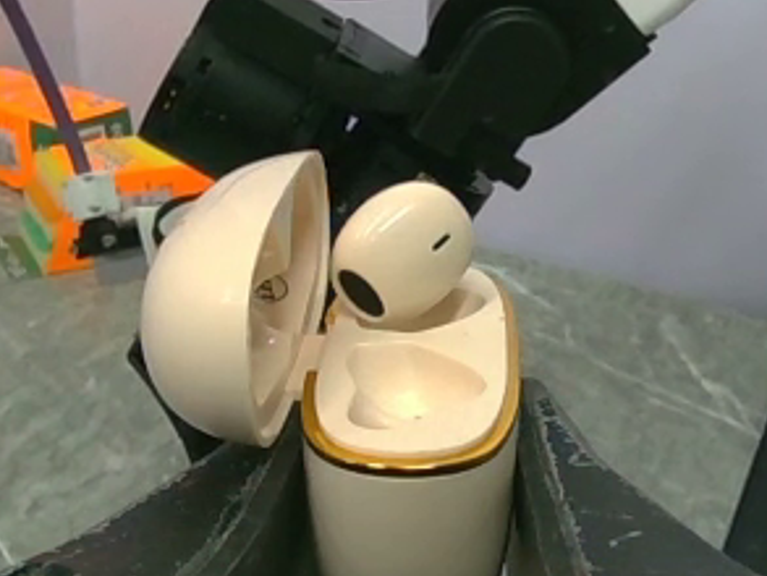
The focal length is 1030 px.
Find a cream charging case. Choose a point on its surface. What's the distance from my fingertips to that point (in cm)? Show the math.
Where the fingertips would meet: pixel (427, 398), depth ≈ 14.9 cm
Cream charging case: pixel (409, 407), depth ≈ 11.2 cm
Forward = object depth − fingertip depth = 11.2 − 14.9 = -3.7 cm
Right of the fingertips ≈ 0.0 cm
Down from the fingertips ≈ -0.3 cm
Straight-line distance = √(forward² + right² + down²) = √((-3.7)² + 0.0² + (-0.3)²) = 3.7 cm
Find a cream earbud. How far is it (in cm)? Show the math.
Location: (404, 244)
Opposite edges: (347, 308), (456, 199)
Apparent span = √((456 − 347)² + (308 − 199)²) = 154 px
Real span ≈ 1.8 cm
Distance = focal length × real span / apparent span = 1030 × 1.8 / 154 = 12.0 cm
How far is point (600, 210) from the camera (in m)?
0.793
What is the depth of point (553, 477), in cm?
10.2
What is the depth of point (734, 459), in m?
0.567
